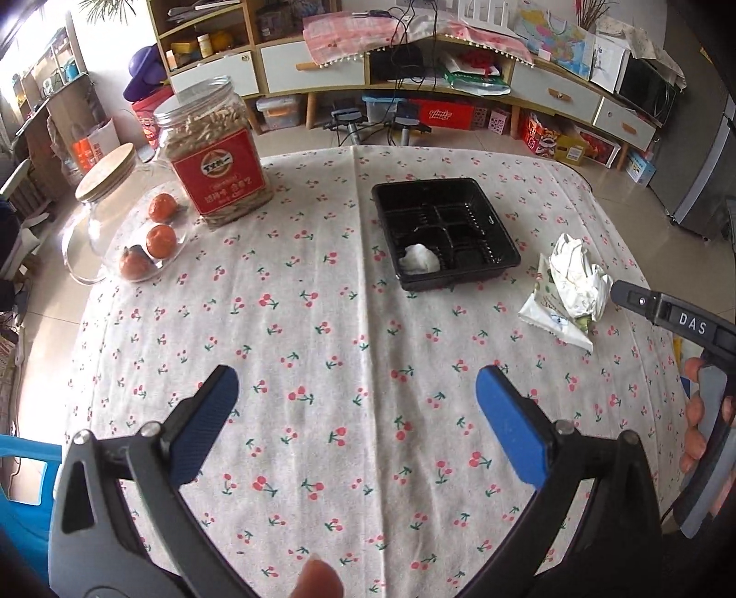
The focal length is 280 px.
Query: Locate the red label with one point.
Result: [215, 152]
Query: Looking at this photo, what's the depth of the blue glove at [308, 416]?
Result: Not in this picture
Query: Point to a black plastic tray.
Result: [444, 229]
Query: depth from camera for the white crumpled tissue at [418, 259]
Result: ~23 cm
